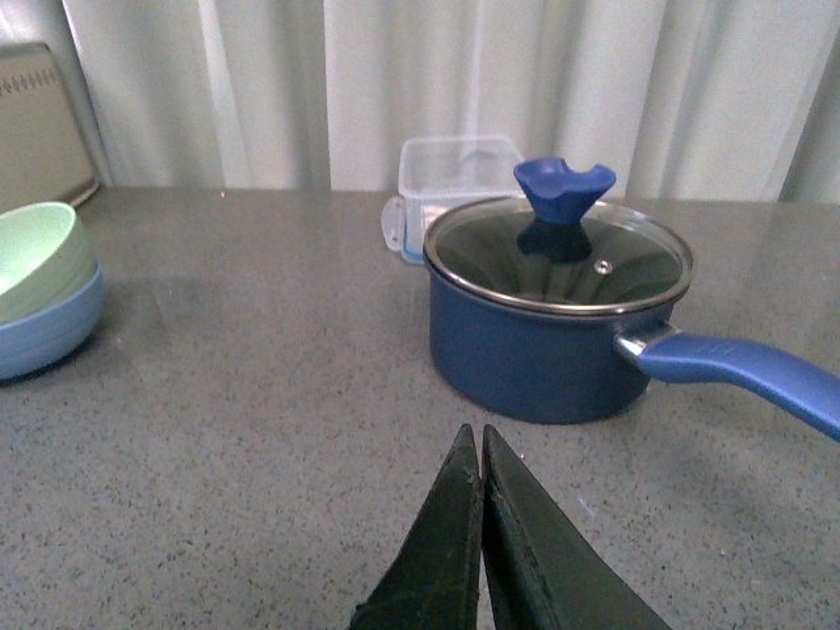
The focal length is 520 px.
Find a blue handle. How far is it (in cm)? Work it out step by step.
Position in the image: (561, 193)
Edges: (524, 190), (605, 190)
Size in the image = 605 - 524 = 81 px
Actual size: about 4.6 cm
Depth = focal length * actual size / size in the image = 520 * 4.6 / 81 = 29.5 cm
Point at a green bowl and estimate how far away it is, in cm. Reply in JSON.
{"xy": [47, 259], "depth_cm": 32.5}
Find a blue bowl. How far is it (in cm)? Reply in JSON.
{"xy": [36, 340], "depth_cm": 33.8}
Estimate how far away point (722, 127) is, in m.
0.638
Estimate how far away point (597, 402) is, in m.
0.314
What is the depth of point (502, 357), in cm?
30.4
